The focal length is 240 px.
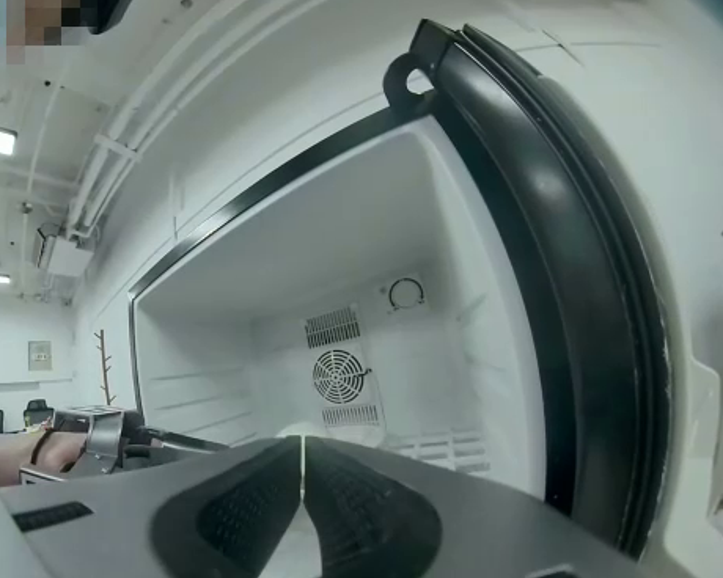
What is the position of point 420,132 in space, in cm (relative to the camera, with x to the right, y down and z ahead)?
(3.9, -9.5, 13.6)

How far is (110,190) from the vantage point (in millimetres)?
1254

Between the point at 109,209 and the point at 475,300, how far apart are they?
359.8cm

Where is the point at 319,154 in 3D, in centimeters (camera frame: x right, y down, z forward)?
(-2.5, -9.4, 15.5)

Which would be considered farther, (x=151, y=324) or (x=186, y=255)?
(x=151, y=324)

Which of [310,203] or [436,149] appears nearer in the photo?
[436,149]

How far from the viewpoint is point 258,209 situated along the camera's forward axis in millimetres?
165

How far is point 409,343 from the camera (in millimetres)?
317

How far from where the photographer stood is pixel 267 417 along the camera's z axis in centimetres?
36.0

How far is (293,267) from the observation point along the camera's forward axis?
0.863ft

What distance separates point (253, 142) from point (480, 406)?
1.572 metres

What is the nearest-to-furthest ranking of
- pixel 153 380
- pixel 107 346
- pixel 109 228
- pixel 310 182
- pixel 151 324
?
1. pixel 310 182
2. pixel 153 380
3. pixel 151 324
4. pixel 107 346
5. pixel 109 228

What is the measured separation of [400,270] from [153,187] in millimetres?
2443

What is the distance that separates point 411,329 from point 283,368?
0.713 feet

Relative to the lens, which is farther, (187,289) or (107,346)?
(107,346)

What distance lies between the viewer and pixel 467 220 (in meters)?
0.125

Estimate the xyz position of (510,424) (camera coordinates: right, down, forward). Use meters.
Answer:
(0.087, 0.072, 0.116)

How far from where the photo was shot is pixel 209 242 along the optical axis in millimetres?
180

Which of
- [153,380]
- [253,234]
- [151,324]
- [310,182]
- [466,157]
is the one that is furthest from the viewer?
[151,324]

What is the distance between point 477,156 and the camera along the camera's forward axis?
109 mm

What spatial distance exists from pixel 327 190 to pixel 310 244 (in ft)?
0.230

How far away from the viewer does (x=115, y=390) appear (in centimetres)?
135.6

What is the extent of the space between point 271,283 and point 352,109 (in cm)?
112.3
